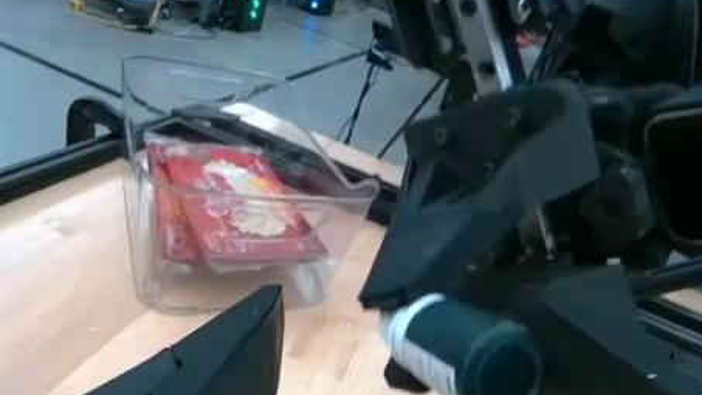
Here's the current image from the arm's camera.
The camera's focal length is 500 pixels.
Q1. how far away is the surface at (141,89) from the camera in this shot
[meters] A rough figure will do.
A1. 0.48 meters

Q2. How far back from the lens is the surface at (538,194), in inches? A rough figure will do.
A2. 5 inches

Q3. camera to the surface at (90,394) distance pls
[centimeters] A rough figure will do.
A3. 6 centimeters

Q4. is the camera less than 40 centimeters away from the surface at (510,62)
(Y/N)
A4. Y

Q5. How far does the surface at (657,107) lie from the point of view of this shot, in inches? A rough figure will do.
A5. 6 inches

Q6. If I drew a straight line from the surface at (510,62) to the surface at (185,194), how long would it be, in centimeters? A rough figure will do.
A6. 30 centimeters

